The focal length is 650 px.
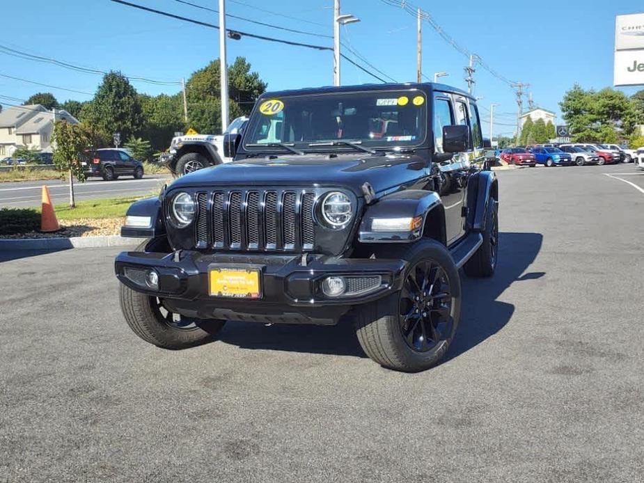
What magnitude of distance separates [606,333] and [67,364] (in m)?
4.04

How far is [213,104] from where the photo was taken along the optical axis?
73875 millimetres

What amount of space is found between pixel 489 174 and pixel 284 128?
2618 mm

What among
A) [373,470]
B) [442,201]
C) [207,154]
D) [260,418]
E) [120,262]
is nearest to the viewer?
[373,470]

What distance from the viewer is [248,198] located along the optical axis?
4.04 m

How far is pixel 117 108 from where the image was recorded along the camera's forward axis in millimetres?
61031

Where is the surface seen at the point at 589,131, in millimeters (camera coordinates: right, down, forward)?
(27948, -11463, 67562)

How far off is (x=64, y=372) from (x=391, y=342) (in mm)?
2218

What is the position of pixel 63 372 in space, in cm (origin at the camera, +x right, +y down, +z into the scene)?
(-174, 88, 435)

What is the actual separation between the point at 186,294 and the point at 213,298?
18 centimetres

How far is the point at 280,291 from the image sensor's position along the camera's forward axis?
3.70 m

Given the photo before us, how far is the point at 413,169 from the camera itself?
4758 millimetres

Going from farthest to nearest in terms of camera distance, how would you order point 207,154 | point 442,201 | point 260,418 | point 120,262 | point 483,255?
1. point 207,154
2. point 483,255
3. point 442,201
4. point 120,262
5. point 260,418

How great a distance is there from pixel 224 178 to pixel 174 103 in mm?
78310

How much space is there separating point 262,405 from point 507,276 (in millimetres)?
4503

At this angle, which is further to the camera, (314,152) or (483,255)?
(483,255)

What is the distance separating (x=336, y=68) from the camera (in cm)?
2945

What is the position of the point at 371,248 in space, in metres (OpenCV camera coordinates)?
(0.31, 0.04, 4.00)

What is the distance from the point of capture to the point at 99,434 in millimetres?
3365

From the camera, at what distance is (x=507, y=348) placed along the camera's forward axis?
4.71m

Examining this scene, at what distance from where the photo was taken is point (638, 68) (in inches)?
2120

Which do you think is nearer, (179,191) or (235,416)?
(235,416)

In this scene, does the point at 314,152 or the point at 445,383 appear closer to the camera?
the point at 445,383
